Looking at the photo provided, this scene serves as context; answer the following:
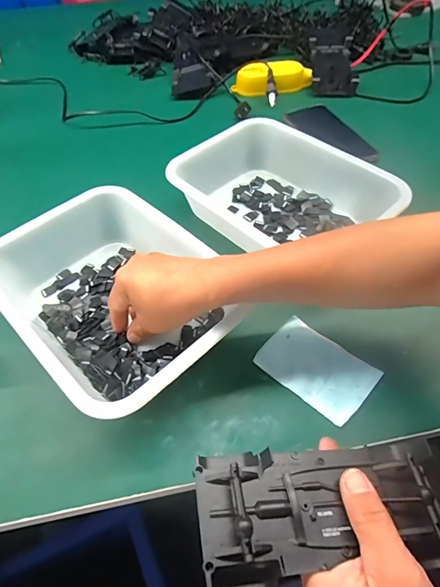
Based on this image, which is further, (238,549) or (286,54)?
(286,54)

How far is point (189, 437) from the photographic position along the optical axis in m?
0.321

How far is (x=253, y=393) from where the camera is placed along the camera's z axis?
13.63 inches

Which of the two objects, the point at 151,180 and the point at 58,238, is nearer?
the point at 58,238

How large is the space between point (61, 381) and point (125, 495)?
0.105 meters

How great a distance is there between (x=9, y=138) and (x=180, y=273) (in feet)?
1.677

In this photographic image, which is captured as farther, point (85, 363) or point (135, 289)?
point (85, 363)

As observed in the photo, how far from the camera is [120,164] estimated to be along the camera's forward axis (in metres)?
0.586

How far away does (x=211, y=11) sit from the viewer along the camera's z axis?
33.44 inches

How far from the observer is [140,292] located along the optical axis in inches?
12.28

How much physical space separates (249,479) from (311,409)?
0.394 feet

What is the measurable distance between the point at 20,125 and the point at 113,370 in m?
0.534

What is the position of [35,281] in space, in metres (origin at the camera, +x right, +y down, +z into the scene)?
(-0.211, -0.013, 0.422)

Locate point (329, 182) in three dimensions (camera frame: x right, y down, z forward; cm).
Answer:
(13.8, -13.9, 48.4)

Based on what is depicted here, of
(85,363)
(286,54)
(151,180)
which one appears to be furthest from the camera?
(286,54)

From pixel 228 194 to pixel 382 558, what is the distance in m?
0.434

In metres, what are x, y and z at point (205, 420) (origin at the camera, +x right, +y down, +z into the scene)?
(-0.013, 0.113, 0.330)

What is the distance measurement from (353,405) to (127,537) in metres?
0.411

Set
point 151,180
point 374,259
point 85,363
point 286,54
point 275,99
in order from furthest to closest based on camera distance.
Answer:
point 286,54, point 275,99, point 151,180, point 85,363, point 374,259

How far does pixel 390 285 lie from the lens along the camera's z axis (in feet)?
0.951

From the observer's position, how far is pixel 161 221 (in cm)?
41.0

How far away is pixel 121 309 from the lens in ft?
1.135

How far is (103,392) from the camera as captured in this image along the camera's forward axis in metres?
0.333
